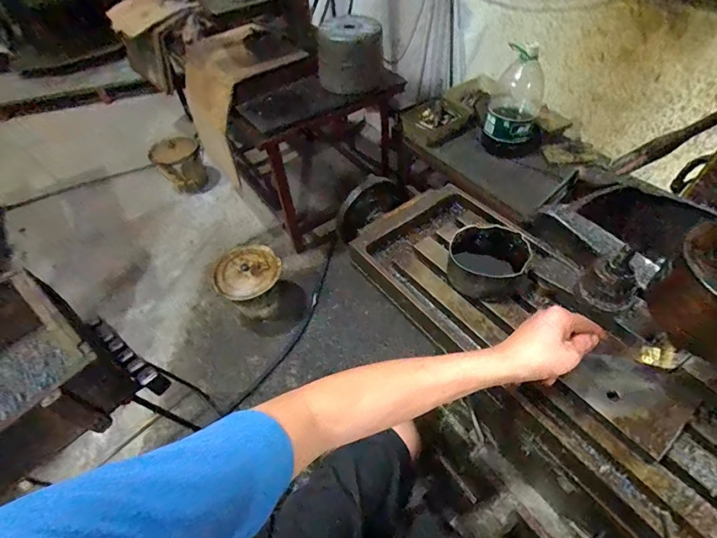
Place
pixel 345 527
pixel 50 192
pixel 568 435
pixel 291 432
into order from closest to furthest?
pixel 291 432 < pixel 568 435 < pixel 345 527 < pixel 50 192

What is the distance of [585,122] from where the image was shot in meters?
1.581

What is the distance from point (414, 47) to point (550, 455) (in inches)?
79.13

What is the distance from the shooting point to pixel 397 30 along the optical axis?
1.871m

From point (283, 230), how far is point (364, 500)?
1.425m

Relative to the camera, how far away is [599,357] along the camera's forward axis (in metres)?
0.459

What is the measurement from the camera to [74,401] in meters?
0.554

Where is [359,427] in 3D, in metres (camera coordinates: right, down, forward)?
(0.001, 0.150, 0.359)

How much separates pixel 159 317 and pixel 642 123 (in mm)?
2069

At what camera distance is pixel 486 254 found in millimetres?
584

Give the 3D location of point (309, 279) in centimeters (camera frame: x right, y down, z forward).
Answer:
(-21.6, 4.5, 168.1)

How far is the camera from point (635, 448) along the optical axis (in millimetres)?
404

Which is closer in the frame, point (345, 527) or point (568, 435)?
point (568, 435)

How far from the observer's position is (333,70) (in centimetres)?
135.6

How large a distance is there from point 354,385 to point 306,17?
6.210 feet

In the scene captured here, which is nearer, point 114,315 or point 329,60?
point 329,60

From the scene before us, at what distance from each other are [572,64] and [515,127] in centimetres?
44.3

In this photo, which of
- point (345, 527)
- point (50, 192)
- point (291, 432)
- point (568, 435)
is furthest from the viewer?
point (50, 192)

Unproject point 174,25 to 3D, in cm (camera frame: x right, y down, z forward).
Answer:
(-95.9, -127.2, 197.6)

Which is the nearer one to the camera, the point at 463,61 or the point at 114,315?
the point at 114,315

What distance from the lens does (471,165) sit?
58.64 inches

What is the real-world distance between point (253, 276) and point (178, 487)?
4.029 feet

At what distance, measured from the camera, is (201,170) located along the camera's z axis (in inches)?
85.93
